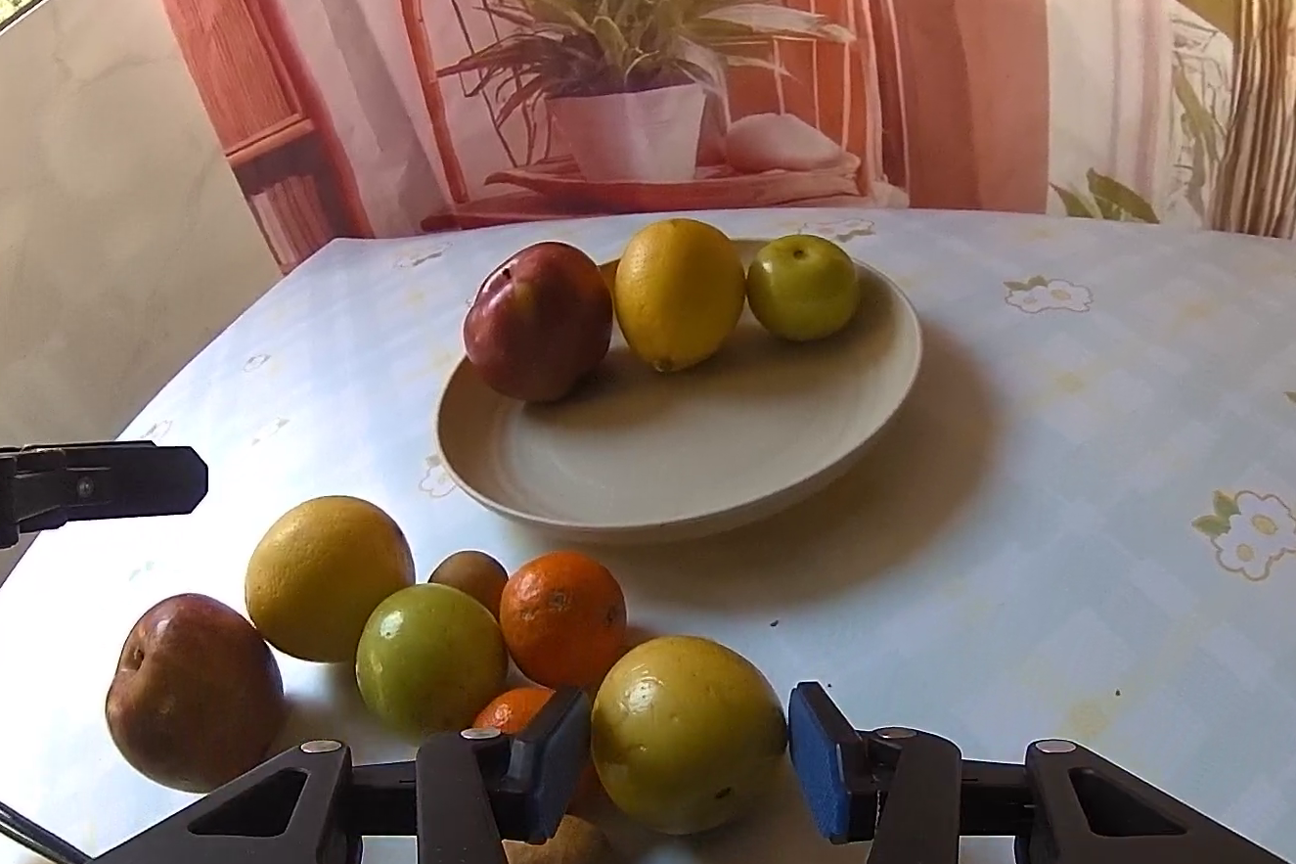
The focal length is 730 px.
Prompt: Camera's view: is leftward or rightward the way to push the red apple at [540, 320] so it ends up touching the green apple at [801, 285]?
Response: rightward

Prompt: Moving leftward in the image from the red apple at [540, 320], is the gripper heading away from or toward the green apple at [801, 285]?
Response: away from

